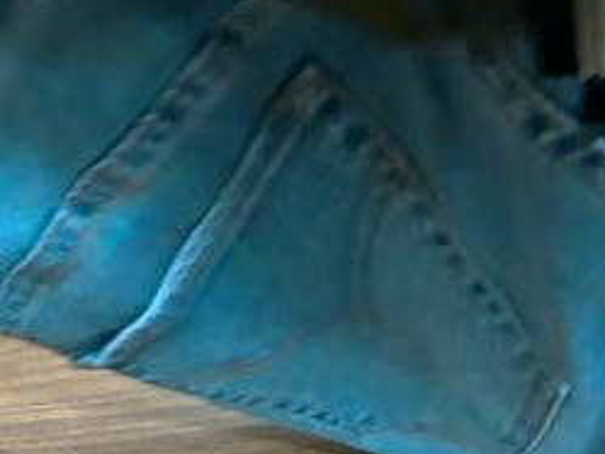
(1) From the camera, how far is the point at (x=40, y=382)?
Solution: 34.3 cm
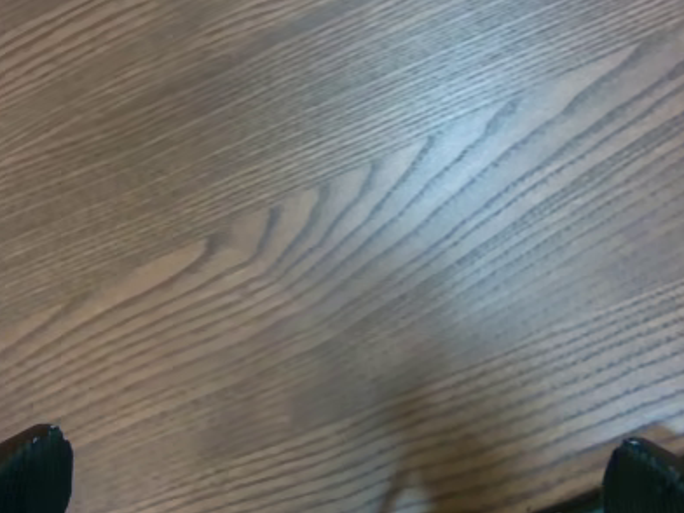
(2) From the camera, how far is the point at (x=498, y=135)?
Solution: 30.1 cm
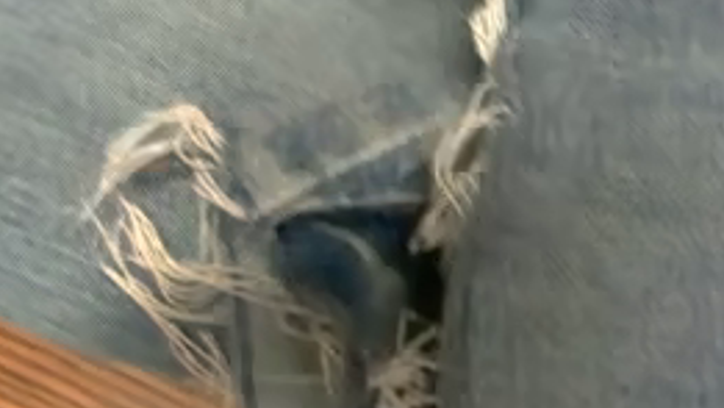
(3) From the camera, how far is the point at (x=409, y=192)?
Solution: 15.1 cm
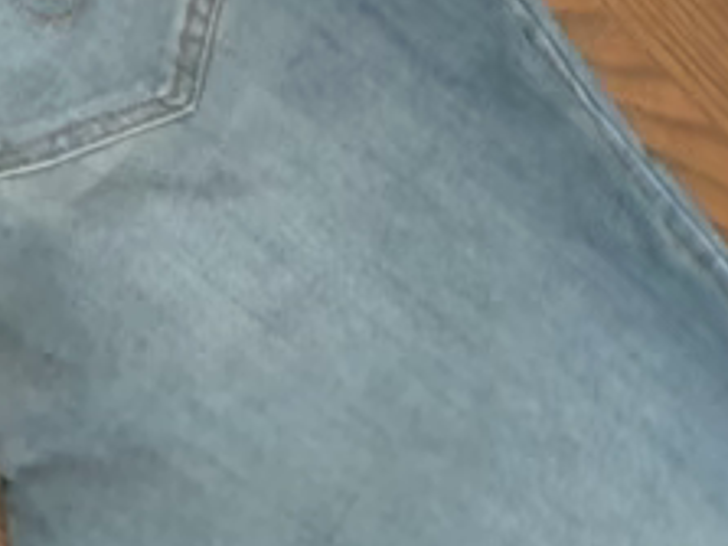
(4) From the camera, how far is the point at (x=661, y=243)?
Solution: 40.3 cm
